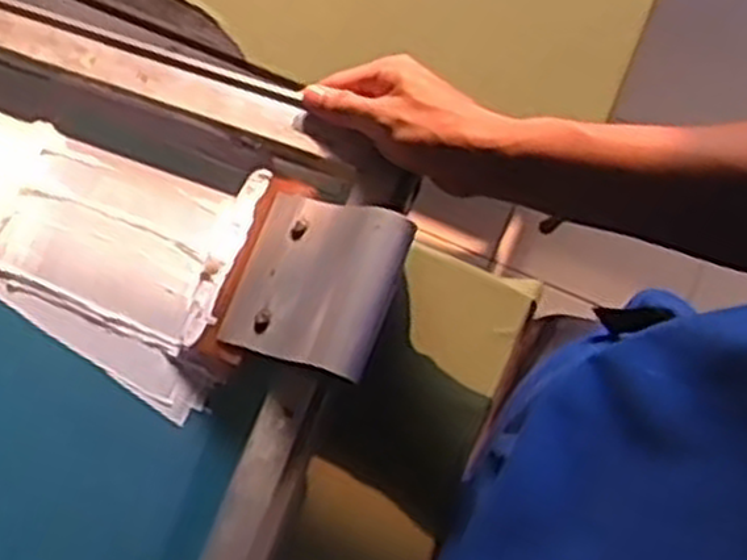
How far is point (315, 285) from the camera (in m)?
0.589
